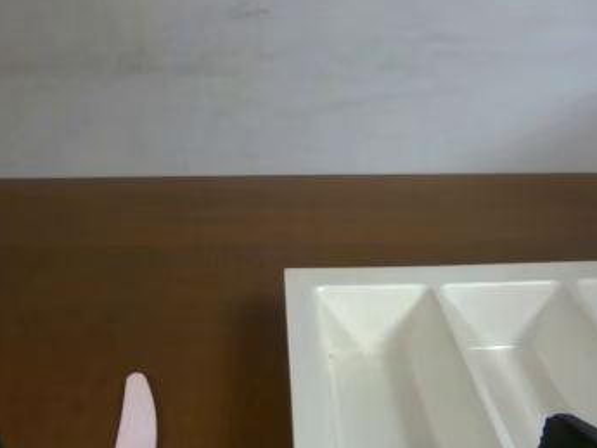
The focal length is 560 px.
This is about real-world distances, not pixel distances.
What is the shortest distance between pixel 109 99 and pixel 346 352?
1.233ft

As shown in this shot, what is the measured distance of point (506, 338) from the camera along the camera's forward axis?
369 mm

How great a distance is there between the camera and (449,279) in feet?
1.173

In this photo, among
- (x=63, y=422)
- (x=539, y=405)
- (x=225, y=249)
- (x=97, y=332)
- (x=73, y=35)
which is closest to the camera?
(x=63, y=422)

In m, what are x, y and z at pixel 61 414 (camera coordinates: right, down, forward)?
(-0.137, 0.110, 0.314)

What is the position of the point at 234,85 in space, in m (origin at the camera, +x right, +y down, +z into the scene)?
(-0.066, -0.140, 0.577)

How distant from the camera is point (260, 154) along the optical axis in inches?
24.06

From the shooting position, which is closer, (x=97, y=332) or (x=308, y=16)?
(x=97, y=332)

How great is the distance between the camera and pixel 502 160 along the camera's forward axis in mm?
623

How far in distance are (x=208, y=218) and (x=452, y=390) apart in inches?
11.93

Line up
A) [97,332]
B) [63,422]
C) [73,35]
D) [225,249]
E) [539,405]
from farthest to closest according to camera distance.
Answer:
1. [73,35]
2. [225,249]
3. [97,332]
4. [539,405]
5. [63,422]

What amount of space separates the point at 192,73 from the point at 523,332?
393 mm

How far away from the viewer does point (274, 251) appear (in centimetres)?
47.7

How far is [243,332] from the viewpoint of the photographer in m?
0.382

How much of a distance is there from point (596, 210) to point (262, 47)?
14.16 inches

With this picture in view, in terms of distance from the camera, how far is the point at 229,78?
0.574 m

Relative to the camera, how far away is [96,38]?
551 mm

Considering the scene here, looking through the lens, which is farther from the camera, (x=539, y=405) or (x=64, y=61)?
(x=64, y=61)

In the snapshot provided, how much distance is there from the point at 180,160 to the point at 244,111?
3.48 inches

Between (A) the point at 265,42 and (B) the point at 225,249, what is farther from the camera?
(A) the point at 265,42

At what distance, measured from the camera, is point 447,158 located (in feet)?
2.035

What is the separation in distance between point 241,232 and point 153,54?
0.675 feet

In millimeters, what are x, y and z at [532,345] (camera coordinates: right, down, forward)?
(150, 79, 365)
